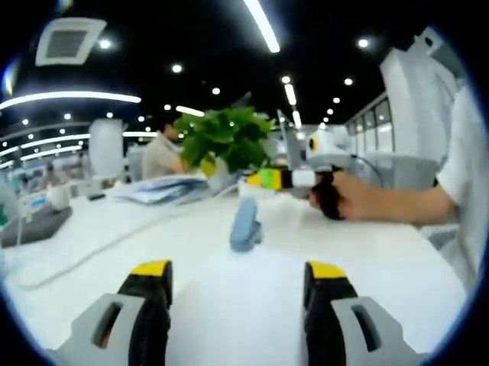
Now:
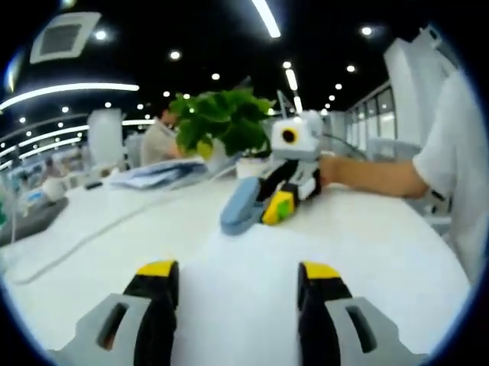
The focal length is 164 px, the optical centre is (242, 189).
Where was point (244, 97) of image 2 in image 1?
[245, 117]
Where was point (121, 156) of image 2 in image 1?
[122, 168]
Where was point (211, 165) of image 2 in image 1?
[213, 182]
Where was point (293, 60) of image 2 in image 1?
[291, 75]
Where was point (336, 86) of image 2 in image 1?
[334, 100]
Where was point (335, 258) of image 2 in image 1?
hidden
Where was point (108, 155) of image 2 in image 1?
[109, 166]
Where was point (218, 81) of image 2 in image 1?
[218, 95]
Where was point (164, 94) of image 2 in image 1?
[165, 107]
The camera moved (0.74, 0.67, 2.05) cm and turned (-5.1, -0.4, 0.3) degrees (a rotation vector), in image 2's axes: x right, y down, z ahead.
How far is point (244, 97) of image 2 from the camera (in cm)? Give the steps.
Same point in image 1: (245, 117)
Lens distortion: too large to triangulate
Estimated depth ≈ 40.0 cm
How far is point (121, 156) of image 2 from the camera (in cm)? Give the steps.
Same point in image 1: (122, 168)
Lens distortion: too large to triangulate
Estimated depth ≈ 397.5 cm
